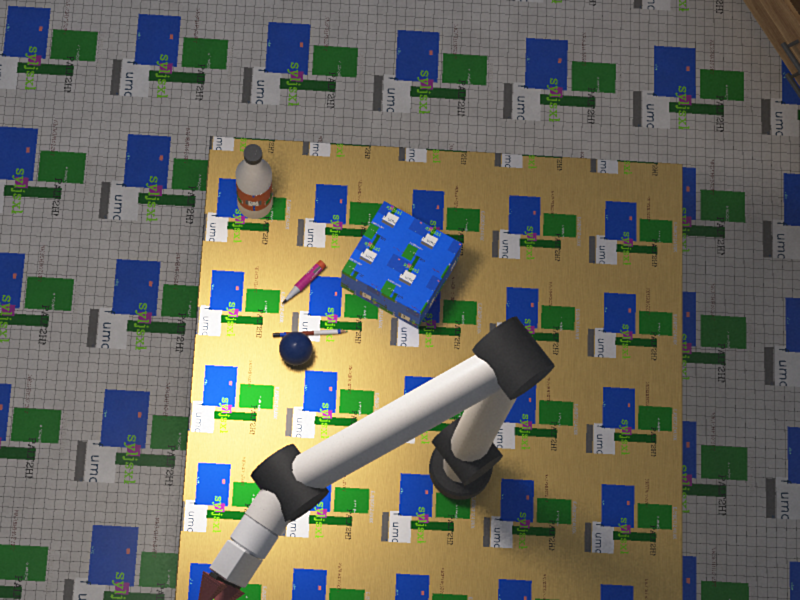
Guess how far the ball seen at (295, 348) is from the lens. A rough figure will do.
11 feet
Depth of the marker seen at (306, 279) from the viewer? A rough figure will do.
11 feet
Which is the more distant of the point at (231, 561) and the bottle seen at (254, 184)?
The bottle seen at (254, 184)
